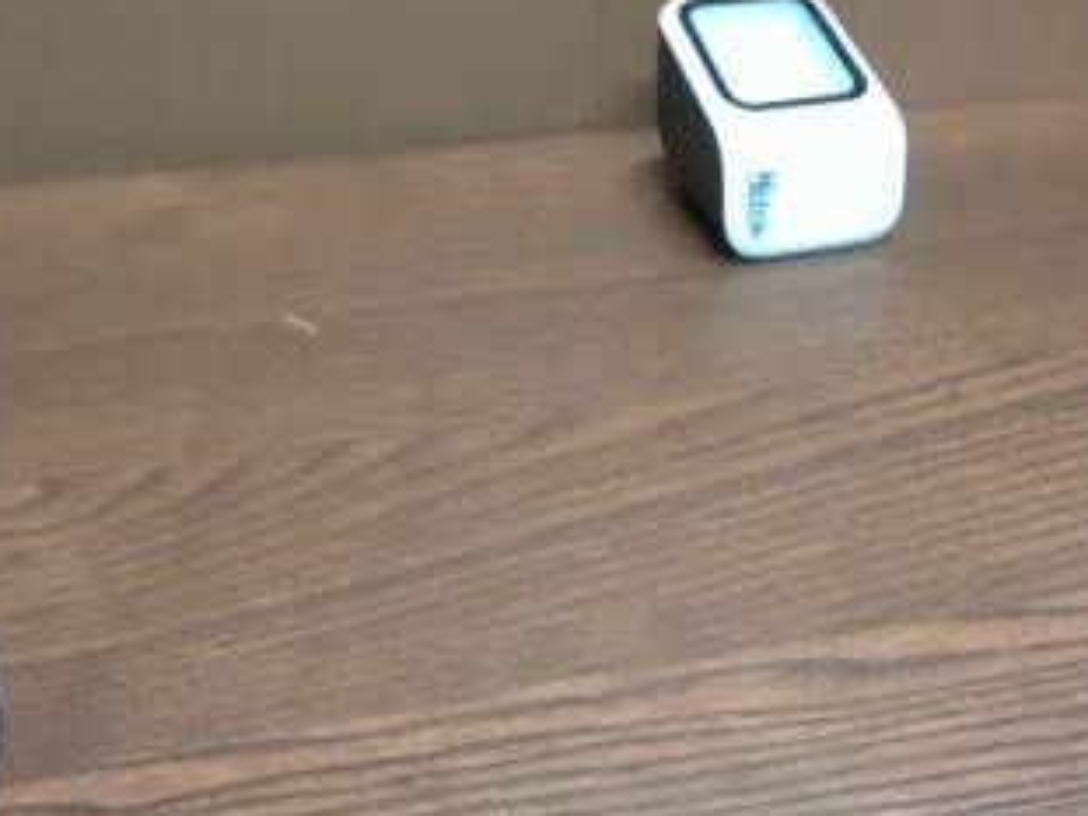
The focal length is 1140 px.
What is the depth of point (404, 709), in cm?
30.4
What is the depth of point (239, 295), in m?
0.492
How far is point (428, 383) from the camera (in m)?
0.434
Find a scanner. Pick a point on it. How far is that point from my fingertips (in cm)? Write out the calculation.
Where the fingertips would meet: at (567, 687), depth ~ 9.5 cm
Scanner: at (778, 120), depth ~ 49.7 cm
Ahead = object depth - fingertip depth = 49.7 - 9.5 = 40.2 cm
Right of the fingertips ~ 8.8 cm
Down from the fingertips ~ -10.6 cm
Total distance = sqrt(ahead**2 + right**2 + down**2) = sqrt(40.2**2 + 8.8**2 + (-10.6)**2) = 42.5 cm
